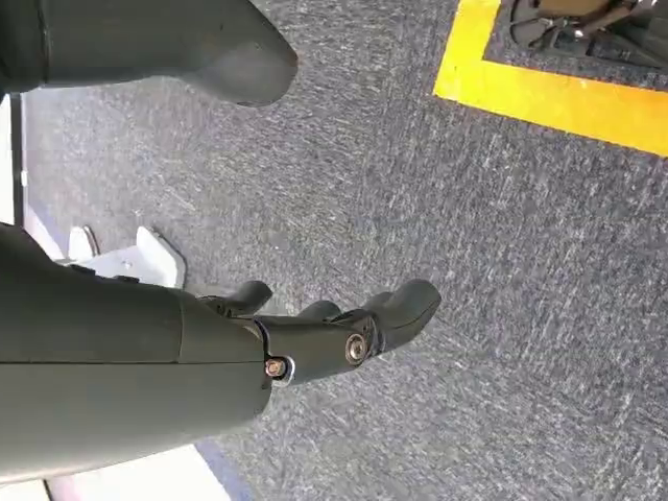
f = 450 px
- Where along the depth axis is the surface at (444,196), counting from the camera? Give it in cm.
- 67.9 centimetres
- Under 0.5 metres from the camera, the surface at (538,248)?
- no
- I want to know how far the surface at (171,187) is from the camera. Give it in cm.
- 130.0 centimetres
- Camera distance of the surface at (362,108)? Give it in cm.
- 76.9 centimetres
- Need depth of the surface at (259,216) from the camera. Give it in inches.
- 39.8 inches
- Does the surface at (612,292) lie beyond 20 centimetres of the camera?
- yes
